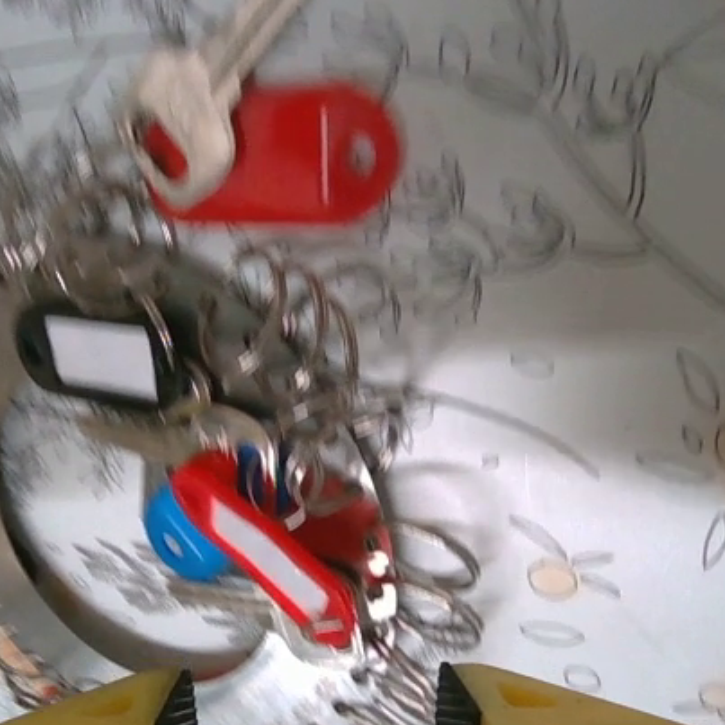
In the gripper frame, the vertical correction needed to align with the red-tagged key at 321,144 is 2.6 inches up.
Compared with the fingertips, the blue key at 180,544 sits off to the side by 1.2 inches left.
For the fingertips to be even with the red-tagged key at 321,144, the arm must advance 2.1 inches.
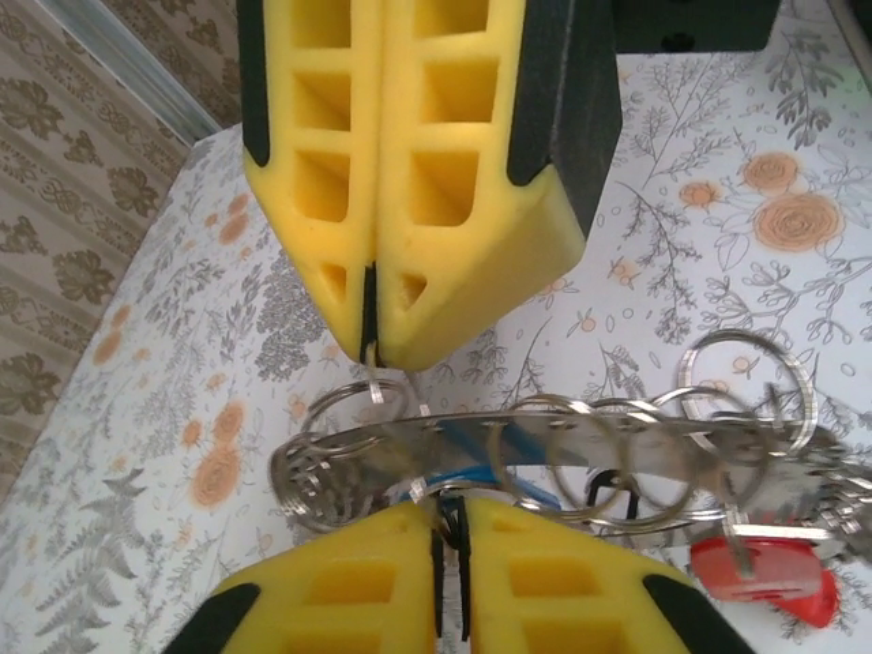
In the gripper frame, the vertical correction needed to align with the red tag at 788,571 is 2.7 inches down.
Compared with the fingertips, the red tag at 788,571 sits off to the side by 4.2 inches right.
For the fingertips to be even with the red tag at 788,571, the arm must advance 1.8 inches.
